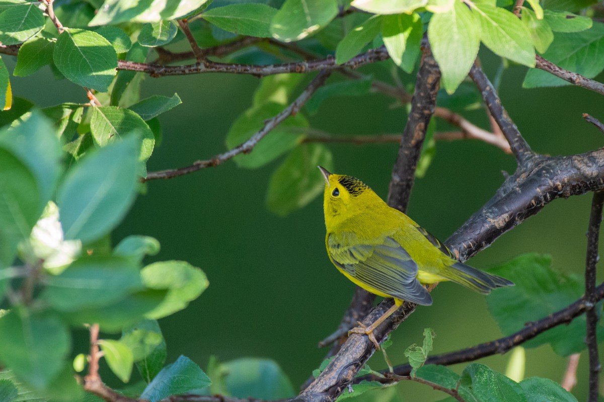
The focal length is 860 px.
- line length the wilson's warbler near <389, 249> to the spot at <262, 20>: 0.136 m
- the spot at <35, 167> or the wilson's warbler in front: the spot at <35, 167>
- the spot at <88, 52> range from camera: 0.262 m
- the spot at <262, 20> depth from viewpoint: 0.278 m
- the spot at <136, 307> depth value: 0.191 m
